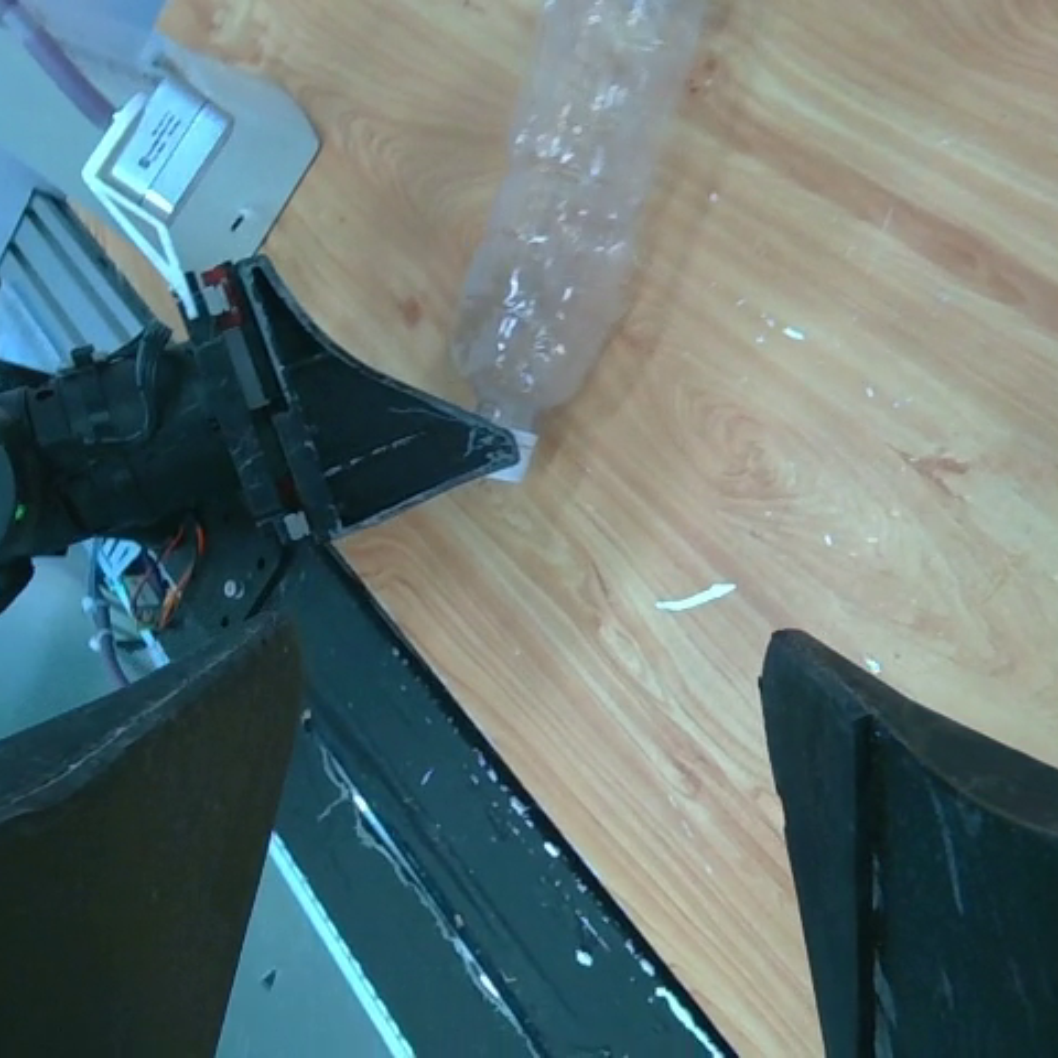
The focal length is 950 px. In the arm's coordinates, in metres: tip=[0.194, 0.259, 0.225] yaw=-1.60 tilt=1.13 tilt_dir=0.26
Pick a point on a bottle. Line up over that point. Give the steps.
Bottle: at (552, 263)
Where the gripper would land: (877, 663)
Offset right in the picture ≈ -0.123 m
Offset up in the picture ≈ 0.173 m
Picture right, in the arm's axes = (cos(yaw), sin(yaw)) = (cos(-1.60), sin(-1.60)) = (-0.029, -1.000)
Picture up, in the arm's axes = (-sin(yaw), cos(yaw)) = (1.000, -0.029)
Move = offset right * picture right + offset up * picture up = -0.123 * (-0.029, -1.000) + 0.173 * (1.000, -0.029) = (0.177, 0.118) m
New position = tip + move = (0.194, 0.259) + (0.177, 0.118) = (0.371, 0.377) m
Length of the move = sqrt(0.177^2 + 0.118^2) = 0.213 m
Already lined up (within 0.02 m)? 0.213 >= 0.02, so no
